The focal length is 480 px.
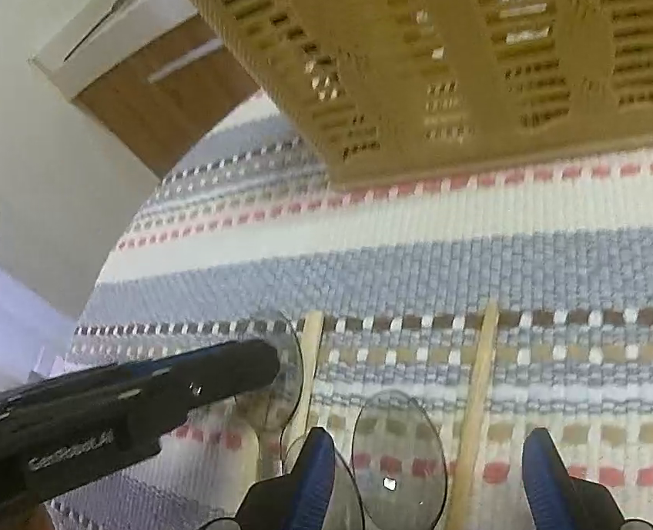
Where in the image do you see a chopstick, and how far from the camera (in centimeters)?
[469, 435], 15.3 centimeters

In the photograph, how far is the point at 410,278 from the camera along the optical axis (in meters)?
0.201

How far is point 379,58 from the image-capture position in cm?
17.2

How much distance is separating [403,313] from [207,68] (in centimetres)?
44.6

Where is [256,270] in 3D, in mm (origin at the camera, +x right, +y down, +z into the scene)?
(-38, 2, 255)

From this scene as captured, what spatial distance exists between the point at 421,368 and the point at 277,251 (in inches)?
4.34

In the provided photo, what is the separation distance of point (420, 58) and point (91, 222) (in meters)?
0.581

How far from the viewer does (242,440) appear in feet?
0.664

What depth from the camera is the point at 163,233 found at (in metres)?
0.330

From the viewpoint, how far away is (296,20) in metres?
0.163

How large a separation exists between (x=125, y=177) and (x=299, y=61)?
57.6 centimetres

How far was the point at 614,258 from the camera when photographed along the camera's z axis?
0.515ft

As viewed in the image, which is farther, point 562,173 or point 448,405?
point 562,173

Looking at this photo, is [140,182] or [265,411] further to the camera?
[140,182]

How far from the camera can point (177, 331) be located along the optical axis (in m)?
0.266

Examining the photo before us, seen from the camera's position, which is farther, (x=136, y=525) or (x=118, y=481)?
(x=118, y=481)

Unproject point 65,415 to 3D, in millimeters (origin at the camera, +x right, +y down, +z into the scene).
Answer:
(-73, 37, 111)

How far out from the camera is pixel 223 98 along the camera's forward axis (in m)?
0.553

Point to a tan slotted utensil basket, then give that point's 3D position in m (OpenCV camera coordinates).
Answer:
[479, 5], at (0.047, -0.092, 0.142)
